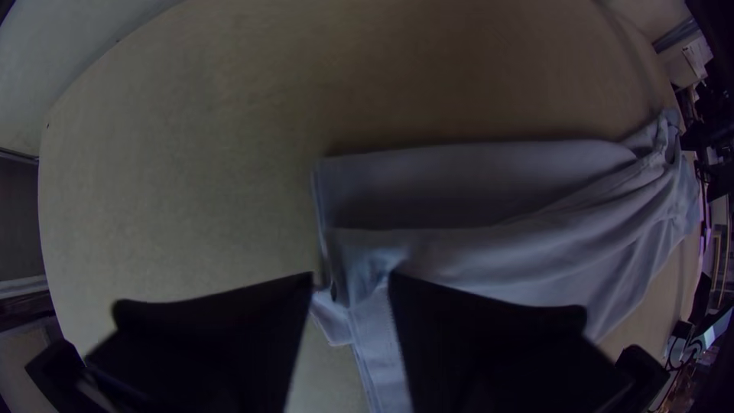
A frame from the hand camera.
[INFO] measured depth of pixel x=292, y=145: 0.146 m.
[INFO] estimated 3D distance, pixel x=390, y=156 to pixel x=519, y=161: 0.082 m.
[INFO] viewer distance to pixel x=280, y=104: 0.147 m.
